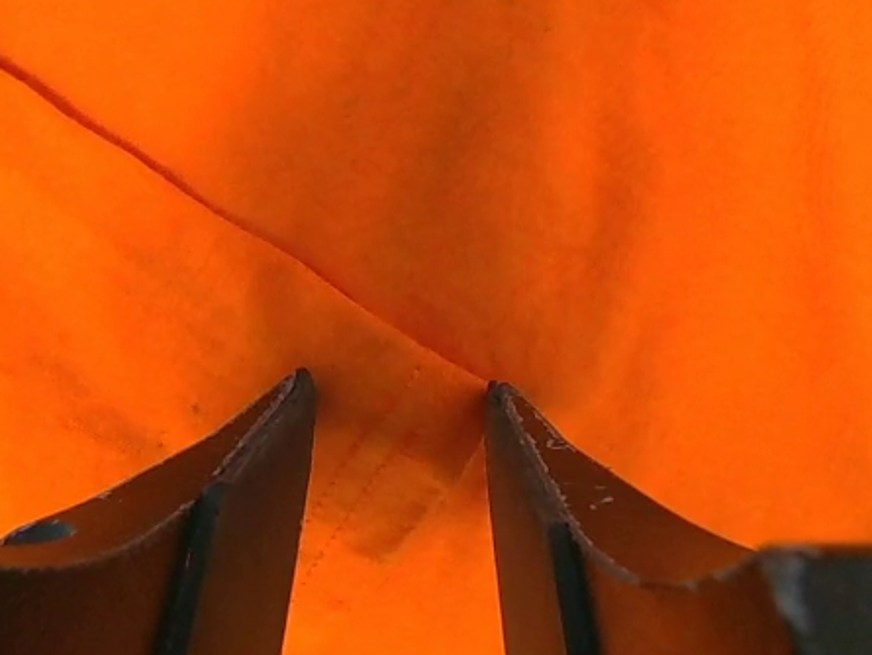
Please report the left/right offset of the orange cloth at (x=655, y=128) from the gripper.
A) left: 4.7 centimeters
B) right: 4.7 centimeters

B) right: 4.7 centimeters

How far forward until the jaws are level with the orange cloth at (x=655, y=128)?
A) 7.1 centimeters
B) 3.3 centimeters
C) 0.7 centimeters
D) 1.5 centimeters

B) 3.3 centimeters

